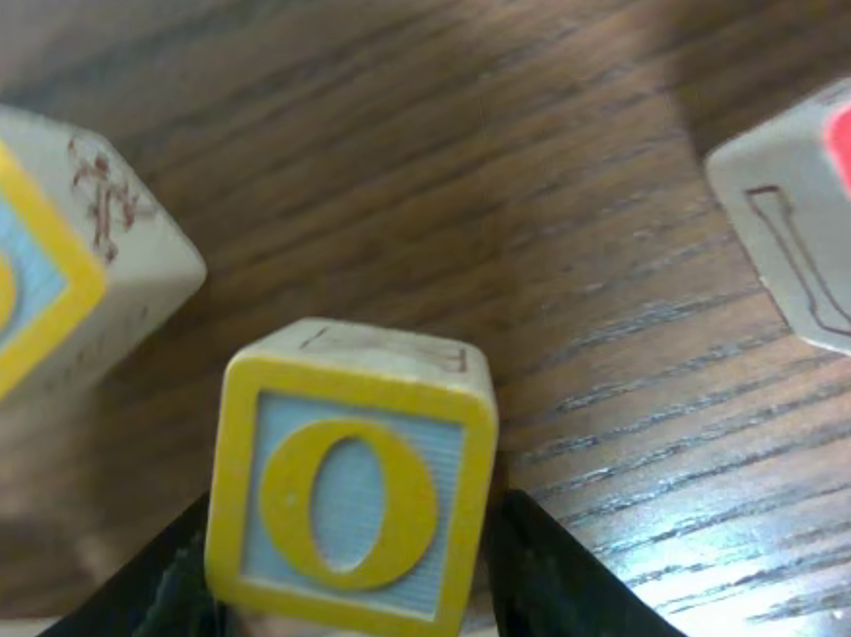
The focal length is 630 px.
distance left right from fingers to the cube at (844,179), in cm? Right by 4.7 cm
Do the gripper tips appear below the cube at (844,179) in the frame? Yes
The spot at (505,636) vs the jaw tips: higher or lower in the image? Lower
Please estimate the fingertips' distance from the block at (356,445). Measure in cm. Around 3.3 cm
